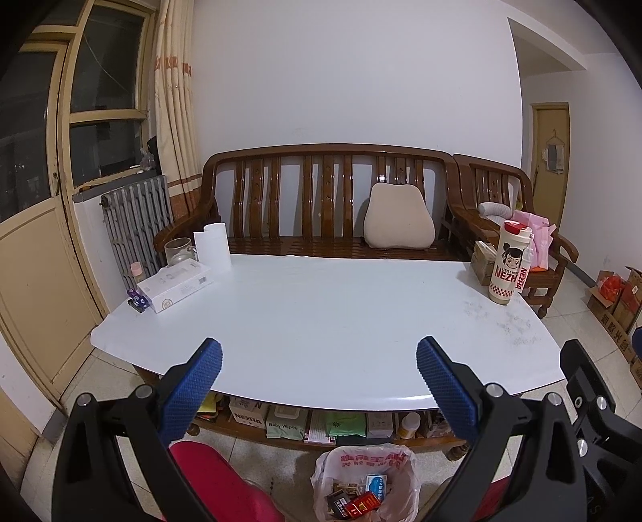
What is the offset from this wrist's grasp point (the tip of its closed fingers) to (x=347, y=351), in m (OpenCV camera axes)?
(0.049, 0.106, 0.276)

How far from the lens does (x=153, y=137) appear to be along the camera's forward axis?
1.15 metres

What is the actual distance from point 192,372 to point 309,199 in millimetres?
1502

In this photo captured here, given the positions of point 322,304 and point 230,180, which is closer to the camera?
point 322,304

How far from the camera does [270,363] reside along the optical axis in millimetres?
385

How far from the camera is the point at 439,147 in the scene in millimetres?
1355

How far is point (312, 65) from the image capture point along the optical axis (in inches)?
46.46

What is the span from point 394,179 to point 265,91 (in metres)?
1.04

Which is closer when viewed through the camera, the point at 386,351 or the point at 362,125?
the point at 386,351

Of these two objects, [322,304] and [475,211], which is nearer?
[322,304]

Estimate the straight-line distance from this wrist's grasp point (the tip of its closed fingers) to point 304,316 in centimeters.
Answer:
37.0

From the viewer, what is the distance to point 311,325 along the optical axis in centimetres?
47.2

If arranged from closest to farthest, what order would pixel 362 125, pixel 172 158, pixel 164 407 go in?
pixel 164 407, pixel 172 158, pixel 362 125

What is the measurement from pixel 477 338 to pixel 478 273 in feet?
0.87

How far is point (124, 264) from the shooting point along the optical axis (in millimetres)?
1014

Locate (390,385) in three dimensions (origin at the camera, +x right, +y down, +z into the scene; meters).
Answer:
(0.109, 0.177, 0.337)

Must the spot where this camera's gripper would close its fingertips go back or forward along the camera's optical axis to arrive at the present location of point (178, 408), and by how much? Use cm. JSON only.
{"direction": "back", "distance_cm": 6.2}

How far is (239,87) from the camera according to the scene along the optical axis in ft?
4.15

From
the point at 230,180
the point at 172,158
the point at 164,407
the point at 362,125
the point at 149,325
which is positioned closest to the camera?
the point at 164,407

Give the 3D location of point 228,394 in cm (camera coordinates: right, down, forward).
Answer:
(-14.0, 19.3, 32.9)

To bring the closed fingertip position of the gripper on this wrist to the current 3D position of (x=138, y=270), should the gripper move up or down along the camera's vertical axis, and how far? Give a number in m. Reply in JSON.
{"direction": "up", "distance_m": 0.033}

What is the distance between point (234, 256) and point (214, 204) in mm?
981

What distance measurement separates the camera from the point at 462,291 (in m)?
0.55

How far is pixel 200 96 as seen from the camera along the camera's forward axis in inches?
50.53

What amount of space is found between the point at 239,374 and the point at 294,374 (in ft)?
0.30

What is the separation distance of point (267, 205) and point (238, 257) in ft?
2.93

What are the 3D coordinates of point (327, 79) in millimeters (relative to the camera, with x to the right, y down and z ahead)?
(56, -1210, 1226)
